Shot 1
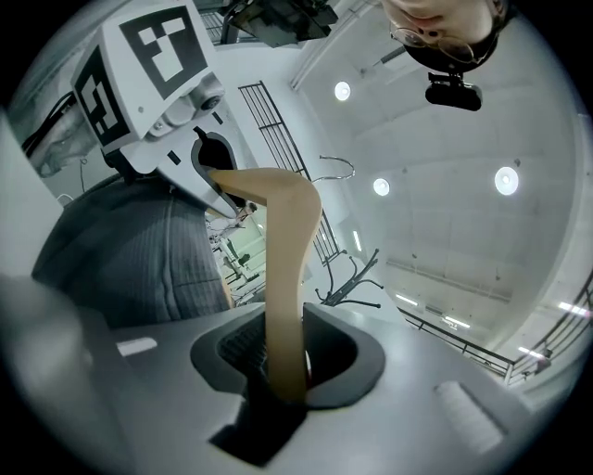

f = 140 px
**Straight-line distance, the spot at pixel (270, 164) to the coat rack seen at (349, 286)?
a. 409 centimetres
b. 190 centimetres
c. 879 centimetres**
a

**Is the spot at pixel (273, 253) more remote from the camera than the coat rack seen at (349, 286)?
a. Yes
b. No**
b

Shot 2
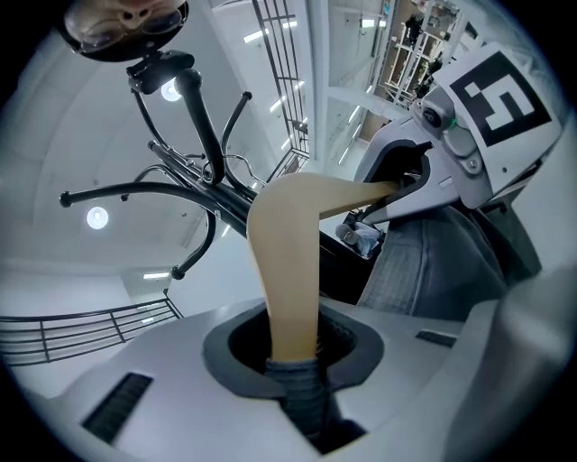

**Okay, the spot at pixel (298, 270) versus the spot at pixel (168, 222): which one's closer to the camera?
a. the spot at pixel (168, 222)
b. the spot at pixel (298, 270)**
b

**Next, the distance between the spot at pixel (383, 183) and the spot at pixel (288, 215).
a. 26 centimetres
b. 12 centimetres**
b

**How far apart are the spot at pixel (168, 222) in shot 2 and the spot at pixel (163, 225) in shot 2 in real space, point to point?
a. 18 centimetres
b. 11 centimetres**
a

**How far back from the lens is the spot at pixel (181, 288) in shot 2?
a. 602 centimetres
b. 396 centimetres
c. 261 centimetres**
c

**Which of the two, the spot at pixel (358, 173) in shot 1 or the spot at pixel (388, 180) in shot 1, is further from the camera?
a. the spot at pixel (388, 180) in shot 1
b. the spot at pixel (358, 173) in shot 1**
b

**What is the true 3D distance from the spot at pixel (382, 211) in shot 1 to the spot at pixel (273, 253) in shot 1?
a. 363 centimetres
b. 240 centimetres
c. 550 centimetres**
c

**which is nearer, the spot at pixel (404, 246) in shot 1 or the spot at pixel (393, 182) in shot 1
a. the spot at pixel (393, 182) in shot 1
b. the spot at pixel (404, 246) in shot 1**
a

